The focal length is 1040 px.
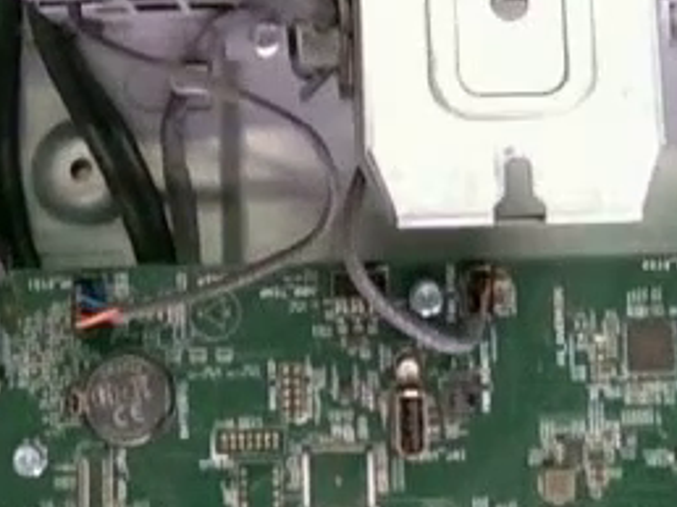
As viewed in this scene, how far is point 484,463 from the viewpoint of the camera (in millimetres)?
250

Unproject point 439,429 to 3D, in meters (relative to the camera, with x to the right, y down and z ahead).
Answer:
(0.023, 0.040, 0.250)

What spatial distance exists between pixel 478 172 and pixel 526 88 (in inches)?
0.61

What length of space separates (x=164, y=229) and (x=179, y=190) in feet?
0.035

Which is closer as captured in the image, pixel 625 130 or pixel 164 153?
pixel 625 130

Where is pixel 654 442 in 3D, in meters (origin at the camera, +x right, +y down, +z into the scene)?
(0.073, 0.043, 0.251)

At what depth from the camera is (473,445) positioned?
25.0 centimetres

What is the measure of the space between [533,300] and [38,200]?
125 mm

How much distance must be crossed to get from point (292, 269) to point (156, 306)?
3.3 cm

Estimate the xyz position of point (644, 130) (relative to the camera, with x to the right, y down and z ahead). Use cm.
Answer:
(4.9, -2.0, 16.7)

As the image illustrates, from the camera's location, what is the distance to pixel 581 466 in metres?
0.251

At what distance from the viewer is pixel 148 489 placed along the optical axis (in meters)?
0.248

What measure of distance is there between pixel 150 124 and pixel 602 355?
0.405 feet

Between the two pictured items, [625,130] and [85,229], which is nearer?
[625,130]

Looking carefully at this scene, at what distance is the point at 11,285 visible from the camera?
246 mm

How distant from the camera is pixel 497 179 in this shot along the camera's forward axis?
0.167 metres

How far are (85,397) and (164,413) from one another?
1.9cm

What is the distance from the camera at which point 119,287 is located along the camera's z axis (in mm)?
247

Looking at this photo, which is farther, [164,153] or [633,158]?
[164,153]

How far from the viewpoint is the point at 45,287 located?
24.6 centimetres

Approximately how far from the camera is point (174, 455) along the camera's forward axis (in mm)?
248
